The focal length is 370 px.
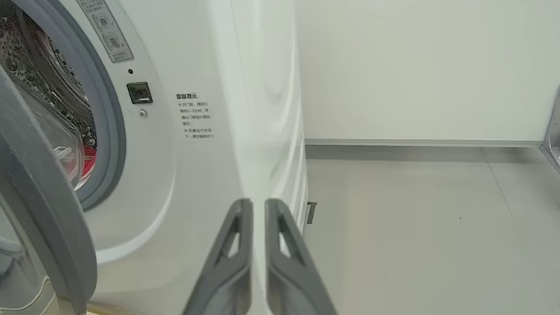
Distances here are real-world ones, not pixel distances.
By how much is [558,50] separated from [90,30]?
88.1 centimetres

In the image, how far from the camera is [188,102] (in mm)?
330

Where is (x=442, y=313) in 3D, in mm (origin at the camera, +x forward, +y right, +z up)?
(602, 268, -257)

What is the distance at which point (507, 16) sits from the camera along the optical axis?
79.9 centimetres

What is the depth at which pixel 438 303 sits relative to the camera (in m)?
0.618

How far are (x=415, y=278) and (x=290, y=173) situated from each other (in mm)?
303

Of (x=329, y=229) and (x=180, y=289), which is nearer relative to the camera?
(x=180, y=289)

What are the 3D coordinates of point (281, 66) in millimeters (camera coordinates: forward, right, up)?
(561, -1, 132)

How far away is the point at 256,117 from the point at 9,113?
24.7 centimetres

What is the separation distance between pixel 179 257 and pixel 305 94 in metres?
0.600

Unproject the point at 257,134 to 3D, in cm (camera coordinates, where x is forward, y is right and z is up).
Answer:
(41.4, -2.6, 2.6)

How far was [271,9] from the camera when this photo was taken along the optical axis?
0.501 metres

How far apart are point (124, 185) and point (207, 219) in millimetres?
107

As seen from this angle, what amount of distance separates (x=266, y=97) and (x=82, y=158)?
250 millimetres

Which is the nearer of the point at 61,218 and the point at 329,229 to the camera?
the point at 61,218

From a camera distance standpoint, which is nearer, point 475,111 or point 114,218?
point 114,218

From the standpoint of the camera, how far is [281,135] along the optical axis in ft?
1.826

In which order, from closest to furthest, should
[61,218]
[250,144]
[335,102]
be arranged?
[61,218], [250,144], [335,102]

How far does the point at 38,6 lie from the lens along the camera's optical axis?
1.051ft

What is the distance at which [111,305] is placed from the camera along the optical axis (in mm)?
507

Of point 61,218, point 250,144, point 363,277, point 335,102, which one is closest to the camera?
point 61,218

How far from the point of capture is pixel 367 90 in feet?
2.965

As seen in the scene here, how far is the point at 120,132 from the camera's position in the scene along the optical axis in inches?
14.72
